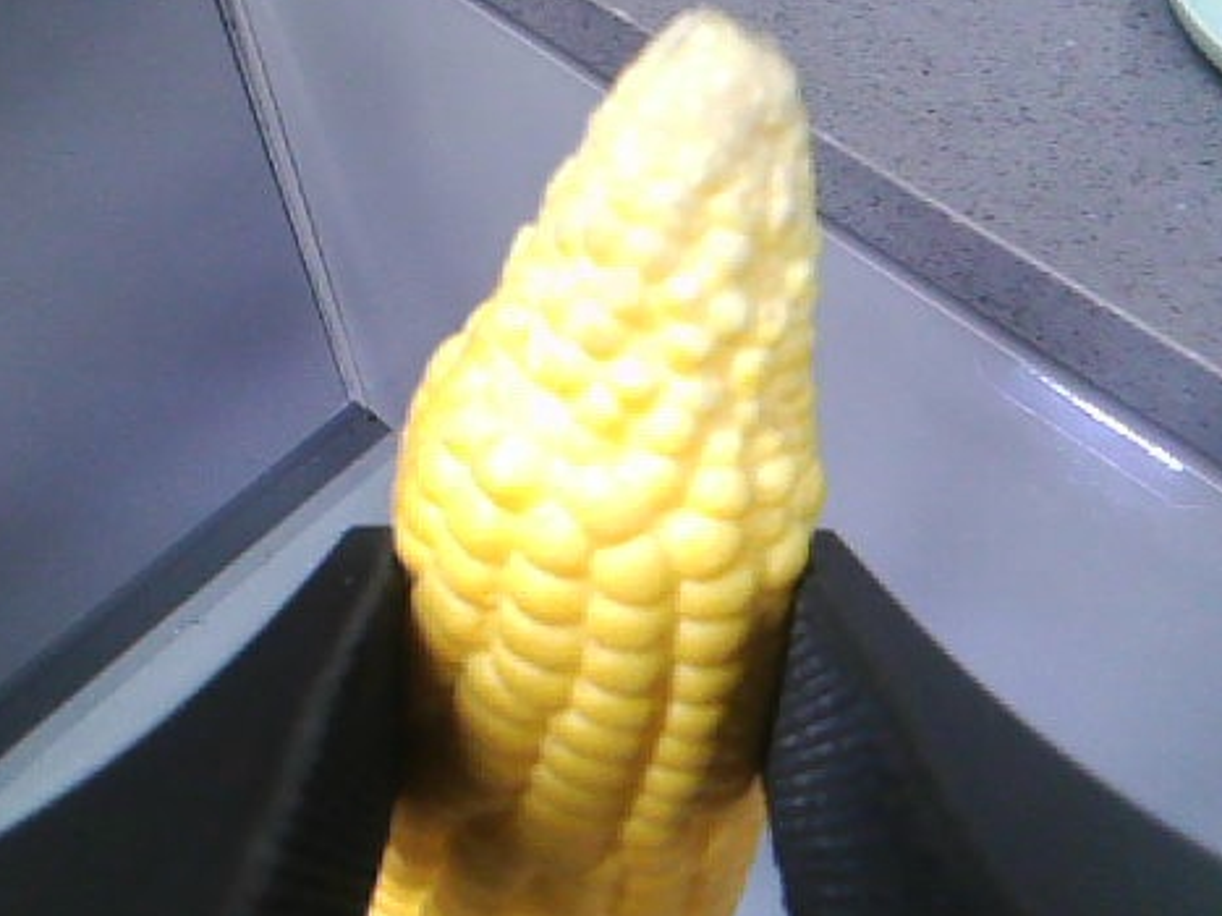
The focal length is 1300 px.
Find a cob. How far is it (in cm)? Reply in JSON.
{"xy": [611, 485], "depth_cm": 9.8}
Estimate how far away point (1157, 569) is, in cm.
53.8
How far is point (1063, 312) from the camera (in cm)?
48.5
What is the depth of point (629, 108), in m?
0.103
